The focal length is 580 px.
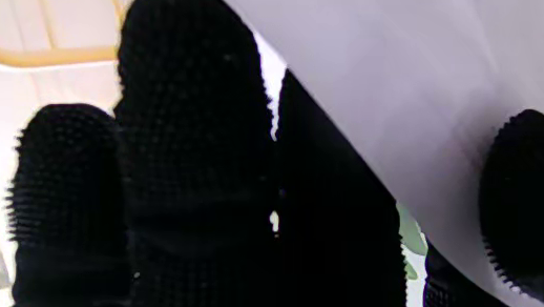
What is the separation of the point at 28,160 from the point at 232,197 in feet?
0.128

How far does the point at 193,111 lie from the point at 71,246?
0.115ft

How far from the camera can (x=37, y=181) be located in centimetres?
9.0

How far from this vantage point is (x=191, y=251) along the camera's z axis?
0.072 meters

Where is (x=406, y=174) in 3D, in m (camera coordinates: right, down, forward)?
(0.022, 0.003, 0.092)

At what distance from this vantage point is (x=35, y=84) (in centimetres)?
40.3

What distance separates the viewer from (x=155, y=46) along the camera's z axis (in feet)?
0.230

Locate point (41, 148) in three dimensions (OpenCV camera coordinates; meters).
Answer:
(-0.036, -0.001, 0.091)

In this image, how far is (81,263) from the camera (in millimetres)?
90

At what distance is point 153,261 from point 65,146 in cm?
2.9

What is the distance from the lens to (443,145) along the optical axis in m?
0.094

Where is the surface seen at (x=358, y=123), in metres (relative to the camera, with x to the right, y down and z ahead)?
(0.014, -0.005, 0.089)

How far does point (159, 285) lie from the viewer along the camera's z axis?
73 mm

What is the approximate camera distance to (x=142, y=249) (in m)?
0.073

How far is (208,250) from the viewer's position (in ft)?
0.237
